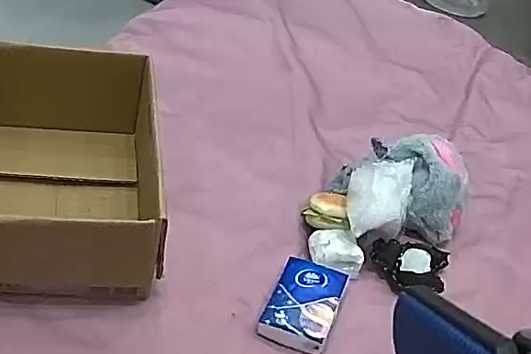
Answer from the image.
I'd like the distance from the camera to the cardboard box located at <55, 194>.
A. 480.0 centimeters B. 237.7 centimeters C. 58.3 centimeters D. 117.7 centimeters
C. 58.3 centimeters
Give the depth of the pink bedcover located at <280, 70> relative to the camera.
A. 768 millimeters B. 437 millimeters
A. 768 millimeters
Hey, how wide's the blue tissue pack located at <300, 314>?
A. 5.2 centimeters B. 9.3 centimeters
A. 5.2 centimeters
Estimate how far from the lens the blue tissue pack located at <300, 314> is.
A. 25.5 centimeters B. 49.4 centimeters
B. 49.4 centimeters
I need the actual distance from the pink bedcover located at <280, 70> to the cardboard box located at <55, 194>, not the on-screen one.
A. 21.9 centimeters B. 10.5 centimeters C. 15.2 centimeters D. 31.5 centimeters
D. 31.5 centimeters
